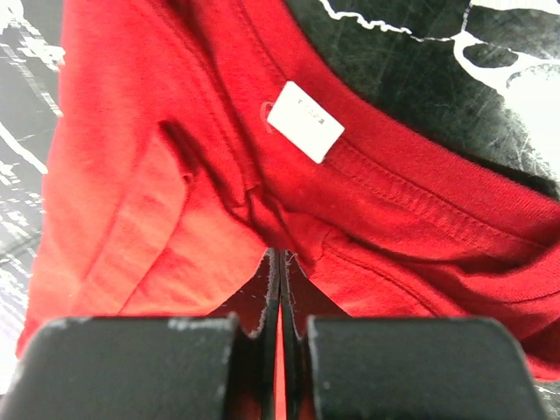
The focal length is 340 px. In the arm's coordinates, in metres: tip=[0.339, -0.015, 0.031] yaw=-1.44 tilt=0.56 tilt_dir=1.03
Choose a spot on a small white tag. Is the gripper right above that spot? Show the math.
Small white tag: pixel (296, 115)
Spot straight below the gripper: (287, 248)
Gap right in the picture ≈ 0.004 m
Gap up in the picture ≈ 0.060 m
Picture right, in the arm's axes = (cos(yaw), sin(yaw)) = (cos(-1.44), sin(-1.44)) = (0.130, -0.991)
Picture up, in the arm's axes = (-sin(yaw), cos(yaw)) = (0.991, 0.130)
Move = gap right × picture right + gap up × picture up = 0.004 × (0.130, -0.991) + 0.060 × (0.991, 0.130) = (0.060, 0.004) m
Goal = tip + move = (0.339, -0.015) + (0.060, 0.004) = (0.399, -0.011) m
Length of the move = √(0.060² + 0.004²) = 0.060 m
Lined up (within 0.02 m)? 0.060 ≥ 0.02, so no
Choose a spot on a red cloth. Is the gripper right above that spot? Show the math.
Red cloth: pixel (171, 183)
Spot straight below the gripper: (287, 248)
Gap right in the picture ≈ -0.051 m
Gap up in the picture ≈ 0.028 m
Picture right, in the arm's axes = (cos(yaw), sin(yaw)) = (cos(-1.44), sin(-1.44)) = (0.130, -0.991)
Picture up, in the arm's axes = (-sin(yaw), cos(yaw)) = (0.991, 0.130)
Move = gap right × picture right + gap up × picture up = -0.051 × (0.130, -0.991) + 0.028 × (0.991, 0.130) = (0.021, 0.054) m
Goal = tip + move = (0.339, -0.015) + (0.021, 0.054) = (0.360, 0.039) m
Length of the move = √(0.021² + 0.054²) = 0.058 m
Lined up (within 0.02 m)? 0.058 ≥ 0.02, so no
